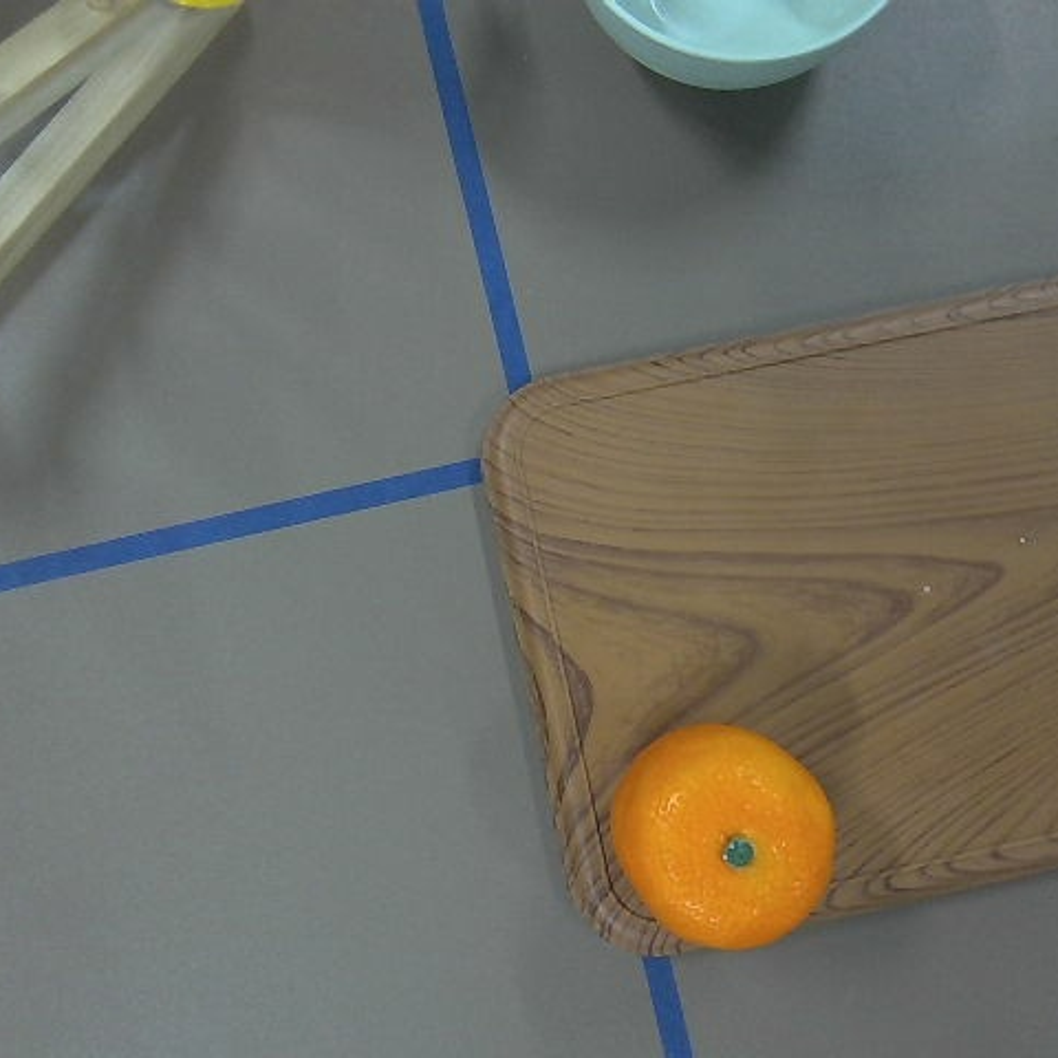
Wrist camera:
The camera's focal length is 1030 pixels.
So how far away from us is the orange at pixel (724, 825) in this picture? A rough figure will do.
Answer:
about 32 centimetres
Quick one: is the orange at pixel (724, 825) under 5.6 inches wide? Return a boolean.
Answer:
true
